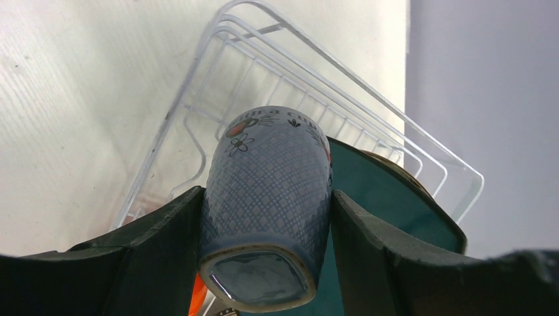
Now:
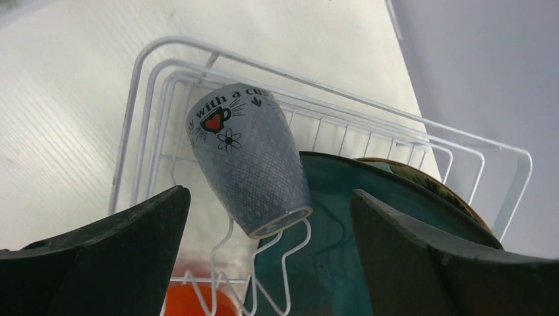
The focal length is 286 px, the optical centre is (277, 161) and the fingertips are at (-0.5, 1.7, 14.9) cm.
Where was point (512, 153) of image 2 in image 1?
[471, 174]
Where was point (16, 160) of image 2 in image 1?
[23, 66]
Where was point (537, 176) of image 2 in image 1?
[483, 196]
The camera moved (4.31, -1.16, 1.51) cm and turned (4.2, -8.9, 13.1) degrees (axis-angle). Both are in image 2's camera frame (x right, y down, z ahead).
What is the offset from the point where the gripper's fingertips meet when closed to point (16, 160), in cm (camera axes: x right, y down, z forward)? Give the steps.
Same point in image 1: (23, 66)
Lens distortion: small
Corrected for the turn = (23, 66) rotated by (-4.2, 8.9, -13.1) degrees = (86, 145)
Disparity in x = 86 − 16 = 70 px
Pixels from centre = 86 − 277 = -191 px
Depth = (focal length × move right − pixels from centre × move ahead) / disparity = (286 × 4.31 − (-191) × 1.51) / 70 = (1232.66 − (-288.41)) / 70 = 1521.07 / 70 = 21.7 cm
Right of the camera ≈ -20.2 cm
Down from the camera ≈ -0.1 cm
From the fingertips = (right, down, depth) − fingertips = (-20.2, -0.1, 21.7) − (-0.5, 1.7, 14.9) = (-19.7, -1.8, 6.8) cm
Between the fingers? no
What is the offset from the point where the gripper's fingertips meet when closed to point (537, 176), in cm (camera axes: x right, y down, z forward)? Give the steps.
Same point in image 1: (483, 196)
Lens distortion: small
Corrected for the turn = (483, 196) rotated by (-4.2, 8.9, -13.1) degrees = (567, 163)
Disparity in x = 567 − 537 = 30 px
Pixels from centre = 567 − 277 = 290 px
Depth = (focal length × move right − pixels from centre × move ahead) / disparity = (286 × 4.31 − 290 × 1.51) / 30 = (1232.66 − 437.9) / 30 = 794.76 / 30 = 26.5 cm
Right of the camera ≈ 24.4 cm
Down from the camera ≈ 1.4 cm
From the fingertips = (right, down, depth) − fingertips = (24.4, 1.4, 26.5) − (-0.5, 1.7, 14.9) = (24.9, -0.3, 11.6) cm
Between the fingers? no
